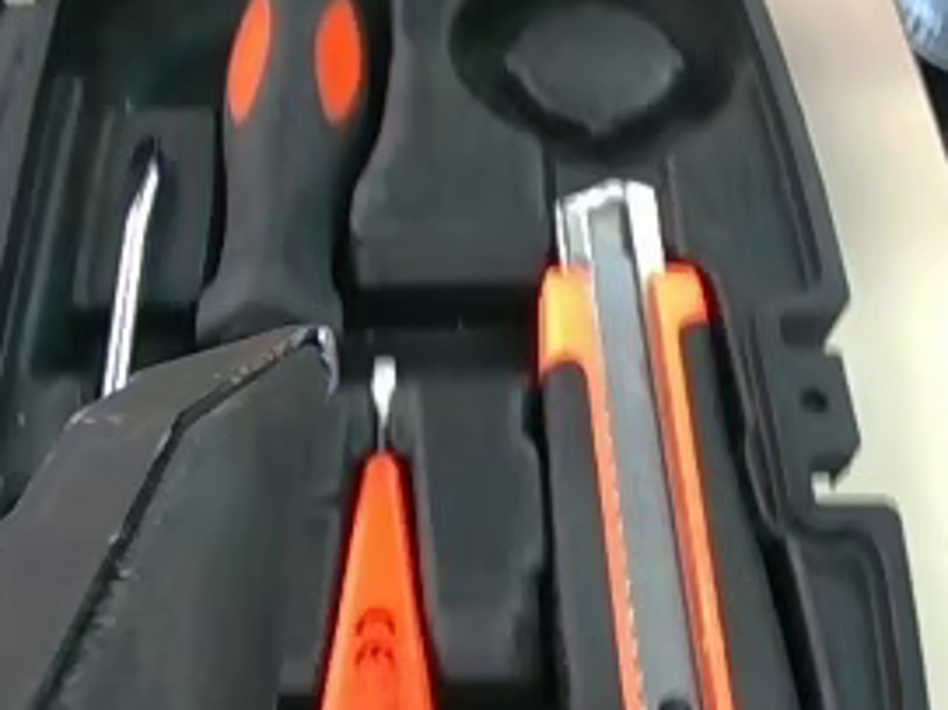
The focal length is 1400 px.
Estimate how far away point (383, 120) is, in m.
0.27
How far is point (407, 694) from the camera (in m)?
0.20
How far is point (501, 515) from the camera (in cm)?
21.5
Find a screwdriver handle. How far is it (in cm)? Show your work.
Location: (299, 99)
Endpoints: (225, 144), (360, 161)
Size in pixels = sqrt((360 - 225)^2 + (161 - 144)^2) = 136 px
Real size: about 2.4 cm
Depth = focal length * real size / size in pixels = 1400 * 2.4 / 136 = 24.7 cm
